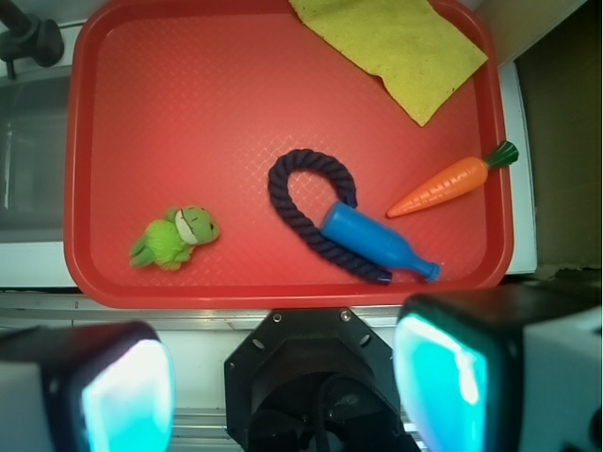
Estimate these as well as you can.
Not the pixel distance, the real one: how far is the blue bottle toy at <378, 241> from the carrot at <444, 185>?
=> Around 8.6 centimetres
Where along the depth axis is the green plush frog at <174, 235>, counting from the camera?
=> Around 27.0 centimetres
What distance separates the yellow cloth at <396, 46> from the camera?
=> Around 30.2 centimetres
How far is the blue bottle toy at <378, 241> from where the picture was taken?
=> Around 26.9 centimetres
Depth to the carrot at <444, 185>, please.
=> Around 28.5 centimetres
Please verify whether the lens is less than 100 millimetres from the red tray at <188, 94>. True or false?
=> False
